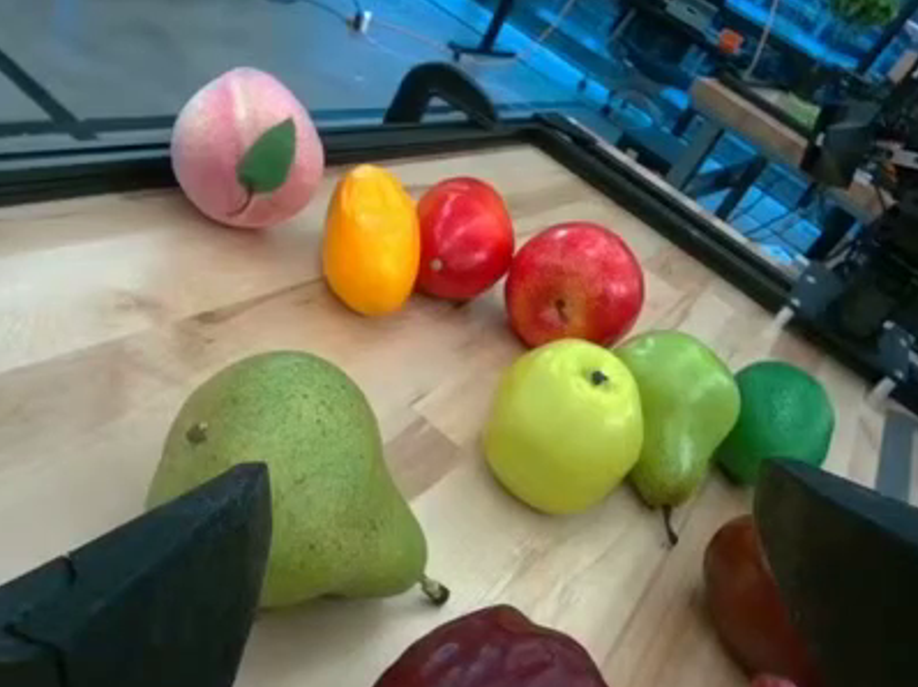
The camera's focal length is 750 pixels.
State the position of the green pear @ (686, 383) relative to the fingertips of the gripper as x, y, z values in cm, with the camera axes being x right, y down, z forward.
(11.1, -1.0, 26.6)
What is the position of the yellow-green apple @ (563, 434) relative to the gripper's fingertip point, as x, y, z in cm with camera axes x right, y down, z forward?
(4.0, 1.0, 20.6)
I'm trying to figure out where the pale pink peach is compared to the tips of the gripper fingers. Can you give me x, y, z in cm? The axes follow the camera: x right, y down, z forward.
(-11.1, -15.1, 26.6)
